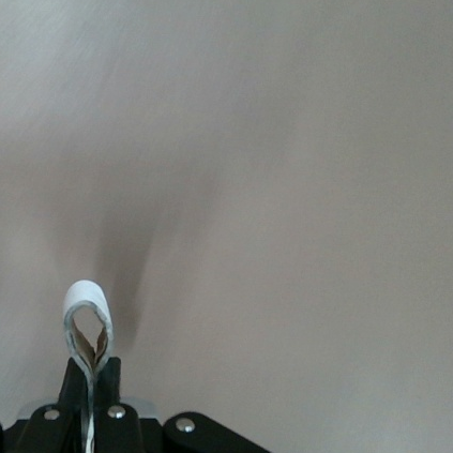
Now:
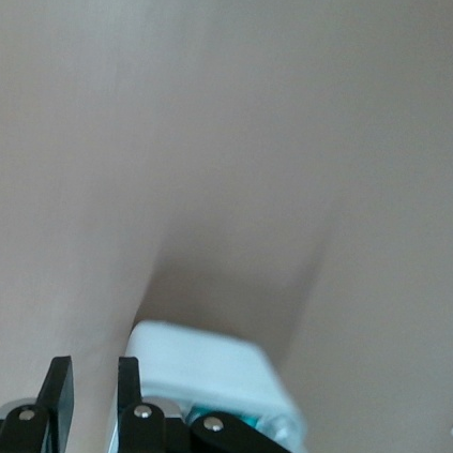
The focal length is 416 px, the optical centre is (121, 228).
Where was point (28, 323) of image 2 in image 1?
out of view
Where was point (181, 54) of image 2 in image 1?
[40, 332]
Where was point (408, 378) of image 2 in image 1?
out of view
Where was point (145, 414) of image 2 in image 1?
on the gripper
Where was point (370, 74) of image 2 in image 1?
[368, 361]
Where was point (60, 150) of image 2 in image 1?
out of view
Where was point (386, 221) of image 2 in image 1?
out of view
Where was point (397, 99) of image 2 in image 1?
[407, 396]
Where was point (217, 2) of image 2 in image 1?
[112, 244]
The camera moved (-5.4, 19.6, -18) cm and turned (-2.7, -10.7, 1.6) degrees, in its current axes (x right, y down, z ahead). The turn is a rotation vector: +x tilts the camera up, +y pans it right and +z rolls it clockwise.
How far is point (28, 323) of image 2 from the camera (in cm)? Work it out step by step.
Same point in image 1: out of view, so can't triangulate
Estimated depth ≈ 44.5 cm
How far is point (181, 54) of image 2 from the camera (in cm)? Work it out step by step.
Same point in image 1: (40, 332)
Lens distortion: small
Corrected for the turn = (40, 332) rotated by (2.7, 10.7, -1.6) degrees = (122, 311)
Disparity in y = 311 − 54 = 257 px
Pixels from centre = 311 − 228 = 83 px
Depth = (focal length × move down − pixels from centre × move ahead) ÷ disparity = (416 × 19.6 − 83 × (-18)) ÷ 257 = (8153.6 − (-1494)) ÷ 257 = 9647.6 ÷ 257 = 37.5 cm
